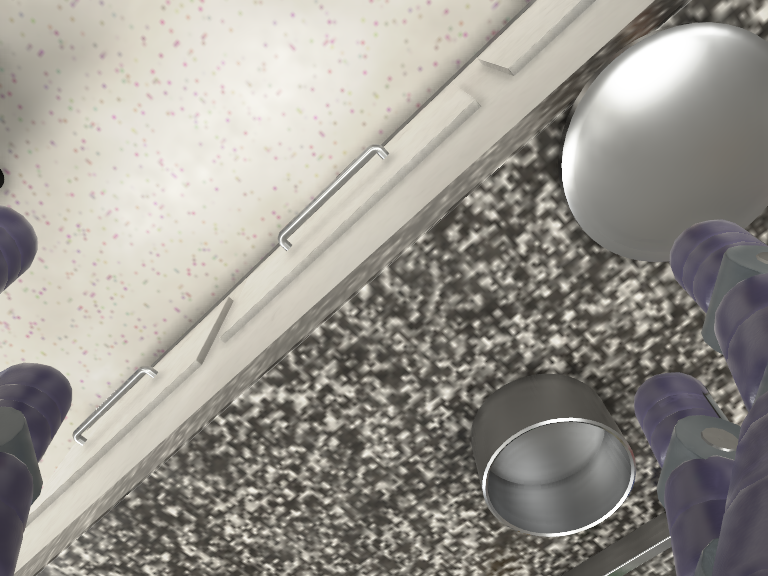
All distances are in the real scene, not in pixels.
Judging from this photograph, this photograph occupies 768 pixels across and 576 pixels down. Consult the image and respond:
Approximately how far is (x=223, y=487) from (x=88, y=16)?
108.3cm

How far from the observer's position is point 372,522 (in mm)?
505

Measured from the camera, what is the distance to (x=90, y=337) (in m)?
1.463

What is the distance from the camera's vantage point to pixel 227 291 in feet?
4.656

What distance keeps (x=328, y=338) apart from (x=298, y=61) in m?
0.938

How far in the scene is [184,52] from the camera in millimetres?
1197

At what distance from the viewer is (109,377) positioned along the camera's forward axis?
1.513 meters

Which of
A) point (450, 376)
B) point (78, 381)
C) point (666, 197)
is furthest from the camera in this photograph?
point (78, 381)

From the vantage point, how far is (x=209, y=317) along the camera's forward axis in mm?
1239

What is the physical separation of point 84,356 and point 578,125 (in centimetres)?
145.7

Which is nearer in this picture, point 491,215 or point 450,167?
point 491,215

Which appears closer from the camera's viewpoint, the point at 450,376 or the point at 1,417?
the point at 1,417

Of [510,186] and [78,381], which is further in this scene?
[78,381]

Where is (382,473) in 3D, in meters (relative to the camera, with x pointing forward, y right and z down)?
(0.483, -0.001, 0.154)

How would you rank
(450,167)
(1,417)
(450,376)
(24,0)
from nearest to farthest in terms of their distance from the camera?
(1,417)
(450,376)
(450,167)
(24,0)

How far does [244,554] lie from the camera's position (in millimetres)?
518

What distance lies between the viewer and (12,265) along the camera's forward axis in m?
0.130

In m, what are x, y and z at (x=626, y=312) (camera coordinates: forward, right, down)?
(0.426, 0.177, 0.018)

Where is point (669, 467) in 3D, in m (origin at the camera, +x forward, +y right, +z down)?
(0.138, 0.068, 0.042)

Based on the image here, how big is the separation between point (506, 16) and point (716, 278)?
1.203 m

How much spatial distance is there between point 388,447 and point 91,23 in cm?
112.8

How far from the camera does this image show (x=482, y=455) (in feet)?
1.395

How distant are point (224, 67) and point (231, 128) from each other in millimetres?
124
